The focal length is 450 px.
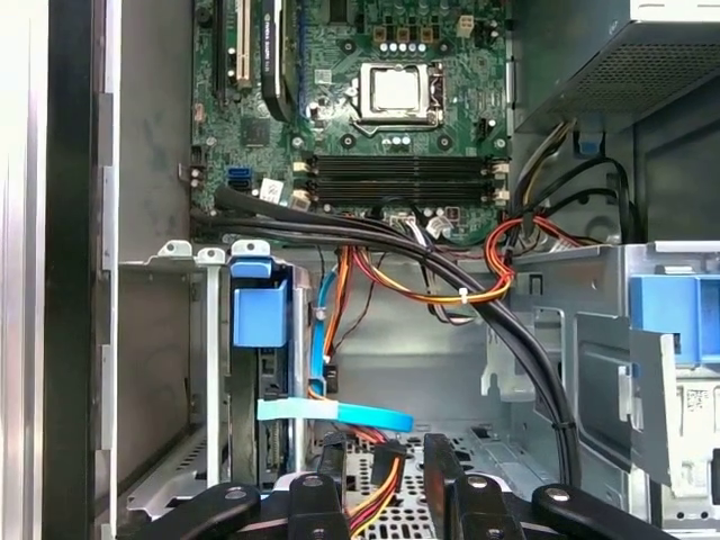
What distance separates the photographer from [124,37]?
24.2 centimetres

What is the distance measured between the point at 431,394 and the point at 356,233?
0.16 m

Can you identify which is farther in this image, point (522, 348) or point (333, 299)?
point (333, 299)

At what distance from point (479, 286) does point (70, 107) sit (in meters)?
0.22

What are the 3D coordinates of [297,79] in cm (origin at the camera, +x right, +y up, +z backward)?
(-4.5, 14.2, -32.0)

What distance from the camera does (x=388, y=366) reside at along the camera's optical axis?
35.6 cm

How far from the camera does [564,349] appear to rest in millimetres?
255

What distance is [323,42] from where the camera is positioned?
13.59 inches

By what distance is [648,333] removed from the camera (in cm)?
17.6

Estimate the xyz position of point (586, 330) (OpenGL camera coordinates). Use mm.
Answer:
(119, -29, -232)

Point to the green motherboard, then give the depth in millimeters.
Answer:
(384, 125), 343 millimeters

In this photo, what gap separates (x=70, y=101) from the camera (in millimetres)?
183

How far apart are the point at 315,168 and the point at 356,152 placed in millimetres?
35

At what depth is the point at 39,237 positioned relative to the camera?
13.84 inches

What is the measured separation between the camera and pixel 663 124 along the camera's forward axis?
0.33 meters

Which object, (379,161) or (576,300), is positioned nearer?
(576,300)

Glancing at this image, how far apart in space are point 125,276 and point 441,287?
0.621ft

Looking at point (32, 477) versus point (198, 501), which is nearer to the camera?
point (198, 501)
